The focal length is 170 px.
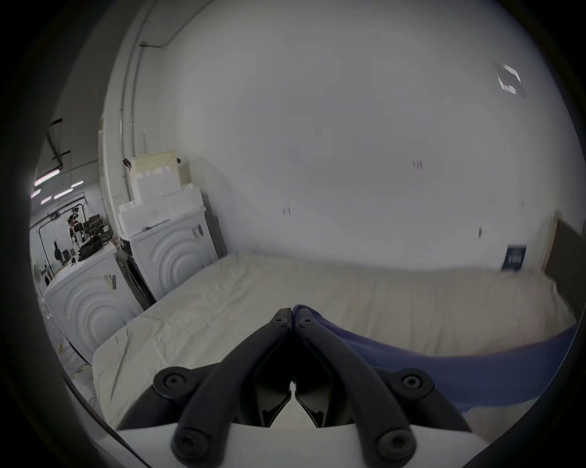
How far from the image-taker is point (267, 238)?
3.472 feet

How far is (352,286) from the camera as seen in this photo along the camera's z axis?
64.0cm

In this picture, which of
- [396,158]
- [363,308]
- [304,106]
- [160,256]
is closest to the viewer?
[363,308]

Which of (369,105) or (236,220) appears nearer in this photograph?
(369,105)

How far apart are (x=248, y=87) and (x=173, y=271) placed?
3.827 feet

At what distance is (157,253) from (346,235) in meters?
1.04

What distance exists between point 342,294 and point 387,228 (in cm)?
35.1

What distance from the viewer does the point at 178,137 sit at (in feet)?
3.80

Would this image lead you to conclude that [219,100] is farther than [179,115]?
No

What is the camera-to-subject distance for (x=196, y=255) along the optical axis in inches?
40.74

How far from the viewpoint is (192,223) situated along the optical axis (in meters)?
1.01

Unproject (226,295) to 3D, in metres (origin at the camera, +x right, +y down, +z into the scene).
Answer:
(-0.293, 0.263, 0.685)

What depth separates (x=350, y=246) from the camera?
810 mm

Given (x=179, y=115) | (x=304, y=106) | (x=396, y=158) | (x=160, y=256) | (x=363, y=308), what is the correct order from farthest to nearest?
1. (x=179, y=115)
2. (x=160, y=256)
3. (x=304, y=106)
4. (x=396, y=158)
5. (x=363, y=308)

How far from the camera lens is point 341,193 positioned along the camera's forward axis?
0.74 meters

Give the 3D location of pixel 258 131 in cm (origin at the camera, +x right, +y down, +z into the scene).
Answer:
(-18.8, -54.8, 80.7)

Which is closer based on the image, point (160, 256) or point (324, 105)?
point (324, 105)

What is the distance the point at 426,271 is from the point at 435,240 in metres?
0.14

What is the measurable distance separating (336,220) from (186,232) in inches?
35.55

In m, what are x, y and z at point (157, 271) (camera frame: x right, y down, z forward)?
(-0.784, 0.215, 0.786)

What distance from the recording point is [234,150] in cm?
92.7

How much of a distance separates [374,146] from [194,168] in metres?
1.28

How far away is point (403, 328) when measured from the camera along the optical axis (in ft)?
1.29
